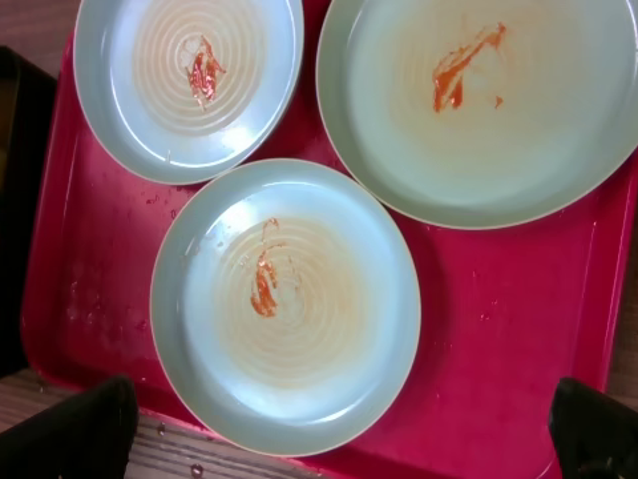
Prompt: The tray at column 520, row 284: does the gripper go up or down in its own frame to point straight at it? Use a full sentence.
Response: To aim directly at the tray at column 520, row 284, the end effector must shift, in its own frame, down.

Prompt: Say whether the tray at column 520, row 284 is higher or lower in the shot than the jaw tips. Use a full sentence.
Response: The tray at column 520, row 284 is higher in the shot.

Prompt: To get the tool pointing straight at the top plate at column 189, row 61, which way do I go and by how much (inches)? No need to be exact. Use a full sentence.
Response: The alignment correction needed for the top plate at column 189, row 61 in the gripper's own frame is 4 inches to the left and 2 inches up.

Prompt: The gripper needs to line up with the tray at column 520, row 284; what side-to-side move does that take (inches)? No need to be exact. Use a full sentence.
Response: The side-to-side move that centers the gripper on the tray is 4 inches to the right.

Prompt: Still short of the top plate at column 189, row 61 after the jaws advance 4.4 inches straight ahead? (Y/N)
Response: Y

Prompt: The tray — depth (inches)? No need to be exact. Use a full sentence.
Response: The distance between the lens and the tray is 10 inches.

